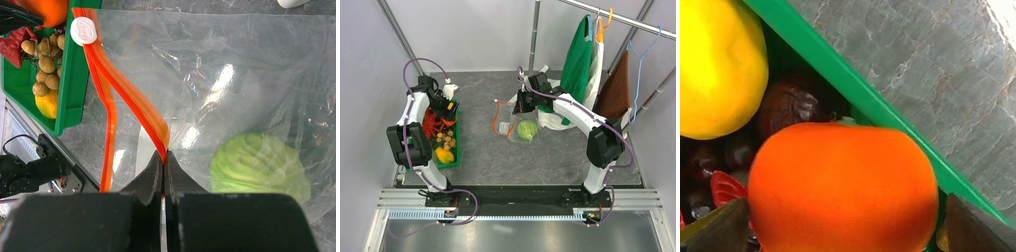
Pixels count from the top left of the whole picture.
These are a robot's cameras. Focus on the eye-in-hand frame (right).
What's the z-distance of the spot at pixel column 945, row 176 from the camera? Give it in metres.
0.185 metres or so.
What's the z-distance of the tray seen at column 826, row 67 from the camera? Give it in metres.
0.168 metres or so.
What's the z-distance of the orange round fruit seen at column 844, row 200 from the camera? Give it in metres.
0.123 metres or so.
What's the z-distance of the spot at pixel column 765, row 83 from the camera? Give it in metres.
0.191 metres or so.
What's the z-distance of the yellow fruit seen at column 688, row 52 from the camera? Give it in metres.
0.157 metres or so.
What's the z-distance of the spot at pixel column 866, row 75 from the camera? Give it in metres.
0.232 metres or so.
